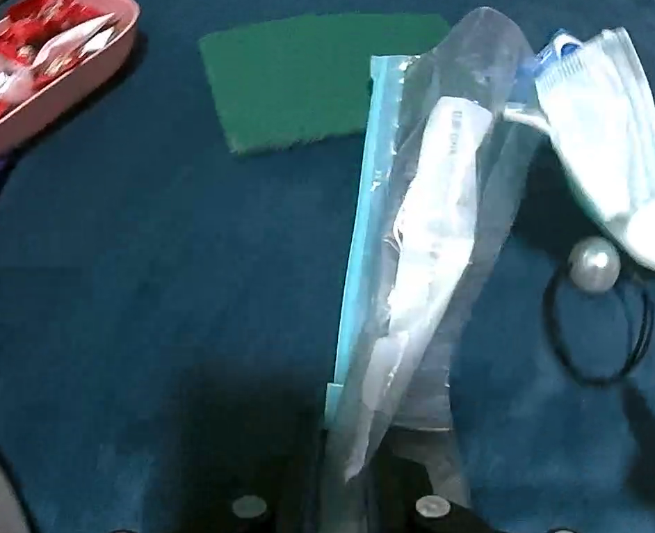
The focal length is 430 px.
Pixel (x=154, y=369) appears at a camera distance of 13.2cm.
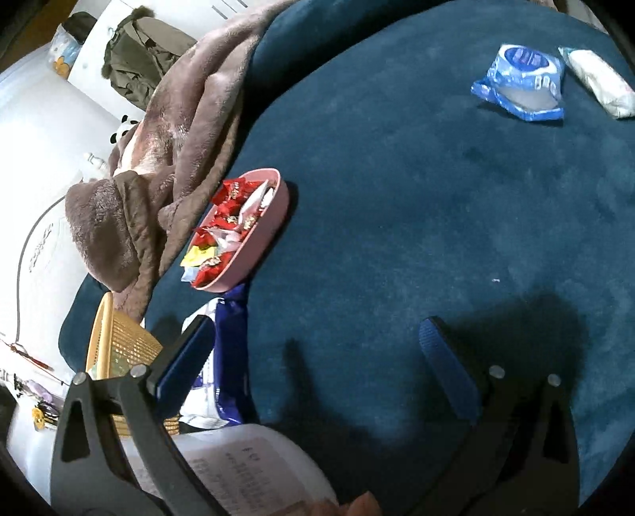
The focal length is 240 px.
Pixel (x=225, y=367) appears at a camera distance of 15.4cm.
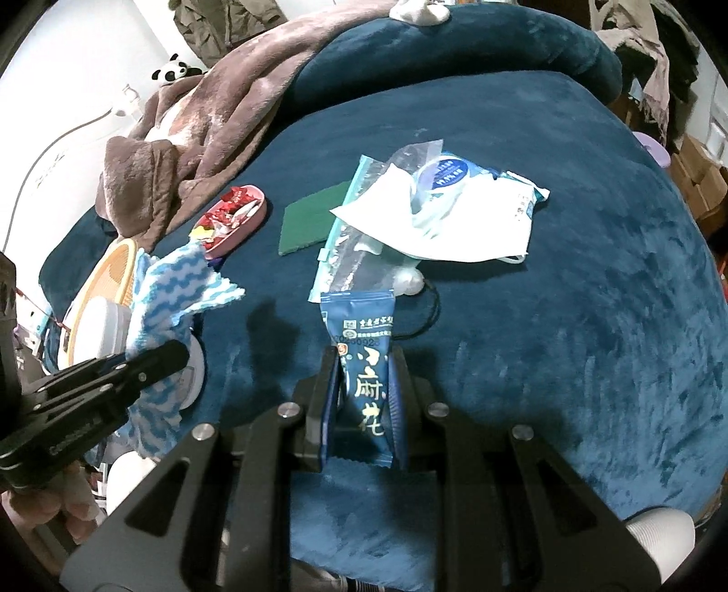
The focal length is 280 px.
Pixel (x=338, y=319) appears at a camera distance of 12.3cm.
